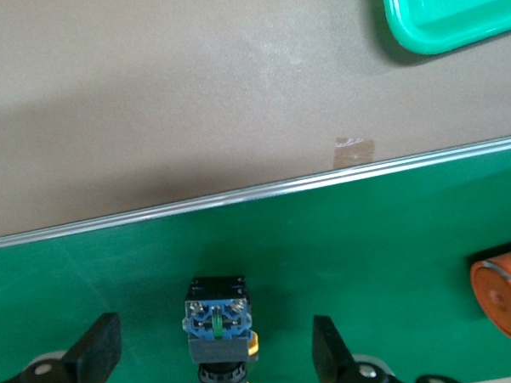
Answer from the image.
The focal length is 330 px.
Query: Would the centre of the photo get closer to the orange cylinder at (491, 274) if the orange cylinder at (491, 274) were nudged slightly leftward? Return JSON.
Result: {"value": "yes"}
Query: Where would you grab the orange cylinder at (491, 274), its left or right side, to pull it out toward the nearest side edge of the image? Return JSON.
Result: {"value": "right"}
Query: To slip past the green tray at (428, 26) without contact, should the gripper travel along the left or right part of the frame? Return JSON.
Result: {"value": "left"}
